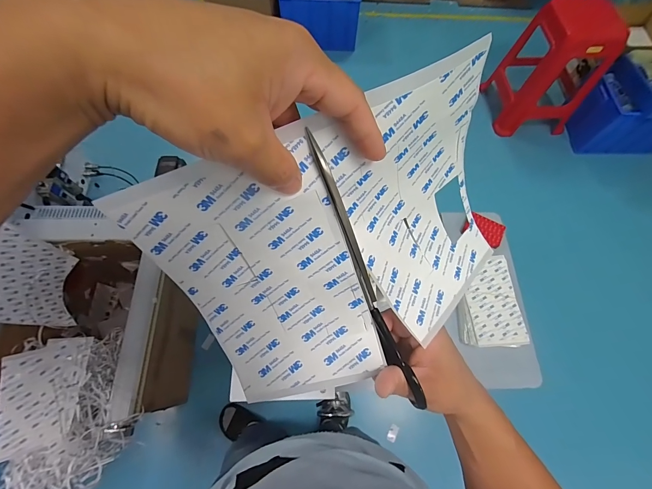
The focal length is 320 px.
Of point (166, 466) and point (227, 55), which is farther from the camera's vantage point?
point (166, 466)

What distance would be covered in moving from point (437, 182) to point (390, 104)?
0.10 meters

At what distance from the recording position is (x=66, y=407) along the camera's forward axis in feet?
2.54

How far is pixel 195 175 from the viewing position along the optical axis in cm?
18.3

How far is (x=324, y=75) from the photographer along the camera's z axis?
0.15 m

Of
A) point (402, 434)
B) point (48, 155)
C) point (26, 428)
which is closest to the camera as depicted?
point (48, 155)

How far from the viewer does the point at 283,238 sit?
0.744 ft

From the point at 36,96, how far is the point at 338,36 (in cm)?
214.7

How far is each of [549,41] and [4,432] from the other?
2.25 metres

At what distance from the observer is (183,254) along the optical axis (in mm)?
224

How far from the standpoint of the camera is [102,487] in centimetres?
119.5

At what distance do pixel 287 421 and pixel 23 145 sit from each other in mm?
1359

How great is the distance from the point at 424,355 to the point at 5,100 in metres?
0.30

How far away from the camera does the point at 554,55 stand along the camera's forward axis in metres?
1.39

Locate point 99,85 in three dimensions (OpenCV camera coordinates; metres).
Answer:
(-0.082, -0.058, 0.116)

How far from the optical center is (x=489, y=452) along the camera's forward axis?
0.31m

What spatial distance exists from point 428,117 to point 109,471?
5.263 feet

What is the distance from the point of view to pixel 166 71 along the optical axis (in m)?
0.12

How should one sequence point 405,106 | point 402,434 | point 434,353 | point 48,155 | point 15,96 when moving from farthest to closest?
point 402,434
point 434,353
point 405,106
point 48,155
point 15,96

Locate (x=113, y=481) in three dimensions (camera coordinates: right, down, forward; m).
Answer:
(-0.778, 0.867, 1.218)

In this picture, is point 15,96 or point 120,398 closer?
point 15,96

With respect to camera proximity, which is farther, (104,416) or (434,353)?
(104,416)

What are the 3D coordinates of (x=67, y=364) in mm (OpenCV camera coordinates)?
(-633, 295, 807)
